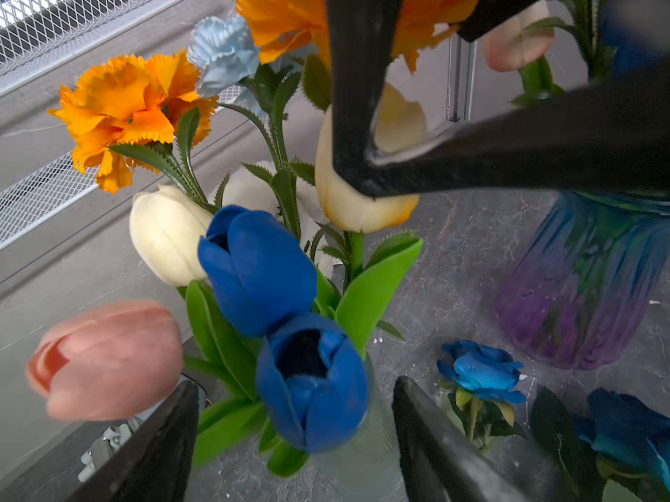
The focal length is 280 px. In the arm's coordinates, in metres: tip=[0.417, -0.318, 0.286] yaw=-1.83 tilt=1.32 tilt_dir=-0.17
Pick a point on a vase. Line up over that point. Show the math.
Vase: at (578, 289)
Where the gripper would land: below the picture
Gap right in the picture: about 0.195 m
Gap up in the picture: about 0.110 m
Picture right, in the arm's axes = (cos(yaw), sin(yaw)) = (cos(-1.83), sin(-1.83)) = (-0.256, -0.967)
Picture up, in the arm's axes = (-sin(yaw), cos(yaw)) = (0.967, -0.256)
Move = gap right * picture right + gap up * picture up = 0.195 * (-0.256, -0.967) + 0.110 * (0.967, -0.256) = (0.056, -0.217) m
Goal = tip + move = (0.417, -0.318) + (0.056, -0.217) = (0.473, -0.535) m
Distance to move = sqrt(0.056^2 + (-0.217)^2) = 0.224 m
Lined up already (within 0.02 m)? 0.224 >= 0.02, so no
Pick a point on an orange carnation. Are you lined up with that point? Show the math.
Orange carnation: at (127, 103)
Where the gripper would land: below the picture
Gap right in the picture: about -0.057 m
Gap up in the picture: about 0.101 m
Picture right, in the arm's axes = (cos(yaw), sin(yaw)) = (cos(-1.83), sin(-1.83)) = (-0.256, -0.967)
Picture up, in the arm's axes = (-sin(yaw), cos(yaw)) = (0.967, -0.256)
Move = gap right * picture right + gap up * picture up = -0.057 * (-0.256, -0.967) + 0.101 * (0.967, -0.256) = (0.112, 0.029) m
Goal = tip + move = (0.417, -0.318) + (0.112, 0.029) = (0.529, -0.289) m
Distance to move = sqrt(0.112^2 + 0.029^2) = 0.116 m
Lined up (within 0.02 m)? 0.116 >= 0.02, so no
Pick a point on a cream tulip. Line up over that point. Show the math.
Cream tulip: at (169, 223)
Where the gripper would land: below the picture
Gap right in the picture: about -0.044 m
Gap up in the picture: about 0.059 m
Picture right, in the arm's axes = (cos(yaw), sin(yaw)) = (cos(-1.83), sin(-1.83)) = (-0.256, -0.967)
Picture up, in the arm's axes = (-sin(yaw), cos(yaw)) = (0.967, -0.256)
Move = gap right * picture right + gap up * picture up = -0.044 * (-0.256, -0.967) + 0.059 * (0.967, -0.256) = (0.068, 0.027) m
Goal = tip + move = (0.417, -0.318) + (0.068, 0.027) = (0.485, -0.291) m
Distance to move = sqrt(0.068^2 + 0.027^2) = 0.073 m
Lined up already (within 0.02 m)? 0.073 >= 0.02, so no
